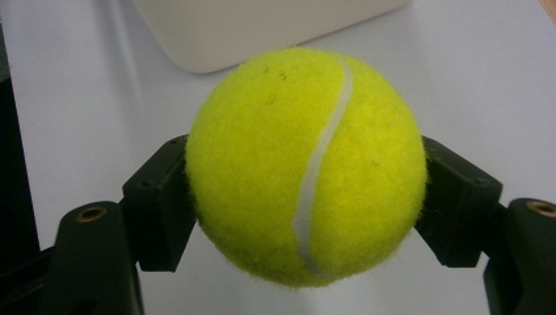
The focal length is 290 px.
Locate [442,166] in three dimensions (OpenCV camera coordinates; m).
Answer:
(0.047, 0.003, 0.081)

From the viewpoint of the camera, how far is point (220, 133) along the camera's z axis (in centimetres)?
6.9

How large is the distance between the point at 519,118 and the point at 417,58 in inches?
4.09

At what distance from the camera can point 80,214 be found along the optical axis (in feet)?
0.228

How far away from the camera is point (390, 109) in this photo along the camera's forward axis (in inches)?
2.72

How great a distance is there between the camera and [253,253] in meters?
0.068

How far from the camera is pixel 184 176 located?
0.083 metres

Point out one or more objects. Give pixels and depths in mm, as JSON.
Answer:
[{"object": "yellow tennis ball", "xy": [308, 163], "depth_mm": 61}]

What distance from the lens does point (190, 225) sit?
0.288ft

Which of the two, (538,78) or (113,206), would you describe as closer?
(113,206)

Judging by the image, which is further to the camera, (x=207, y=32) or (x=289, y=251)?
(x=207, y=32)

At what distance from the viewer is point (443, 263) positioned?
0.079 metres

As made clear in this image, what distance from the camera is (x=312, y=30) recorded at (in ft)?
0.798

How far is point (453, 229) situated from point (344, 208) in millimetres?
36

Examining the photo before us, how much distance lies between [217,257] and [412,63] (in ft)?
0.789

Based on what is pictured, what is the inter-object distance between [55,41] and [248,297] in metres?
0.282

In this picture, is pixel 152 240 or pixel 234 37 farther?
pixel 234 37

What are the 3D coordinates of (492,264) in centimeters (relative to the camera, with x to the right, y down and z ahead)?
(5.3, 2.6, 6.9)
